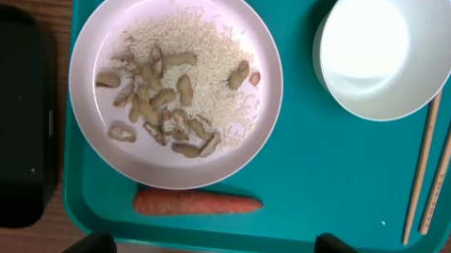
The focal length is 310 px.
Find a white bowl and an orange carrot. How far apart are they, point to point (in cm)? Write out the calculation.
White bowl: at (387, 41), depth ≈ 28.7 cm
Orange carrot: at (156, 202), depth ≈ 28.8 cm
Gap in the image plane ≈ 26.5 cm
Depth gap = 28.8 − 28.7 = 0.1 cm
Straight-line distance = √(gap in the image plane² + depth gap²) = √(26.5² + 0.1²) = 26.5 cm
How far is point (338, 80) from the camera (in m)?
0.293
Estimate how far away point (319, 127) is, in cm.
31.1
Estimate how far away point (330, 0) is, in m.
0.280
